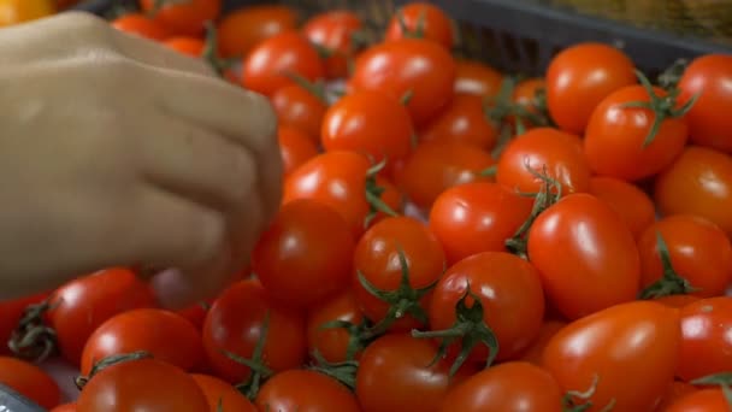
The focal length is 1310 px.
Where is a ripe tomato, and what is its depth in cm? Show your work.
Position in the image: (584, 255)
Opposite edges: (556, 202), (609, 306)
Size in pixels = sqrt((609 - 556)^2 + (306 - 202)^2) = 117 px
True size ≈ 3.3 cm
Distance = focal length * true size / size in pixels = 1310 * 3.3 / 117 = 36.9 cm
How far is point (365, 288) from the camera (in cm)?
37.6
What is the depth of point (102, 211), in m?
0.304
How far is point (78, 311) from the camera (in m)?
0.415
